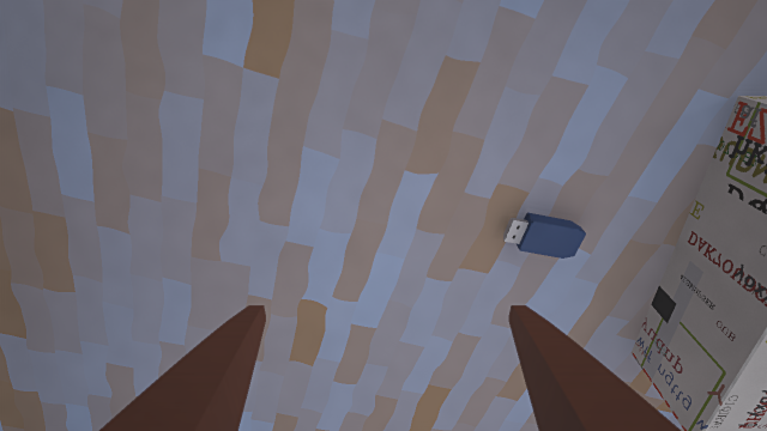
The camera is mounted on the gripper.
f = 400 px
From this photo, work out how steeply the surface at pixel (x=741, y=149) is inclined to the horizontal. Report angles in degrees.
90 deg.
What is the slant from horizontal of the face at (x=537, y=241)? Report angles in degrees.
0 deg.
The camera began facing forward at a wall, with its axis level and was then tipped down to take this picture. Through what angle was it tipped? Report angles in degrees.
61 deg.
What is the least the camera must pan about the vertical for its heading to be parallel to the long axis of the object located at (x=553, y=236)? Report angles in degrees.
79 deg.
